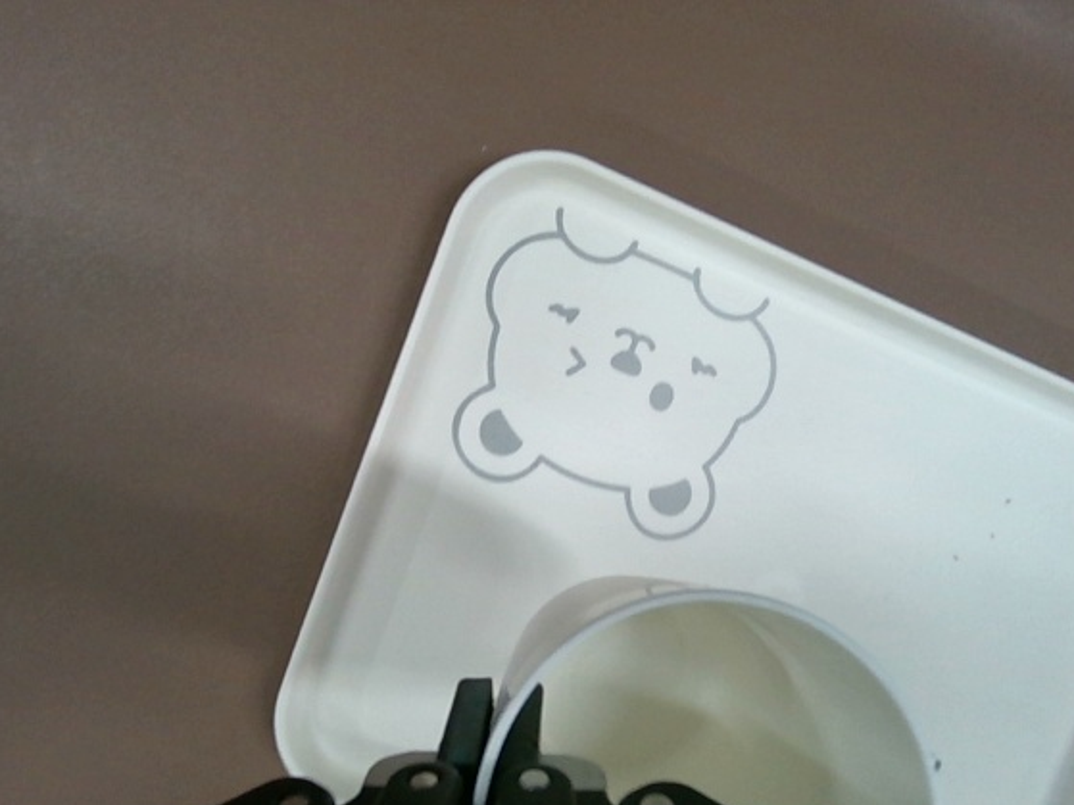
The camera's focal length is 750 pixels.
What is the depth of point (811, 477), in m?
0.26
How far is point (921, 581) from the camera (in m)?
0.27
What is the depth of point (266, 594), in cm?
24.2
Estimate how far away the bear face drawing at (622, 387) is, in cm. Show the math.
Actual span ≈ 8.9 cm
Edges: (492, 329), (731, 436)
Apparent span = sqrt((731 - 492)^2 + (436 - 329)^2) = 262 px
Distance = focal length * actual span / apparent span = 750 * 8.9 / 262 = 25.5 cm
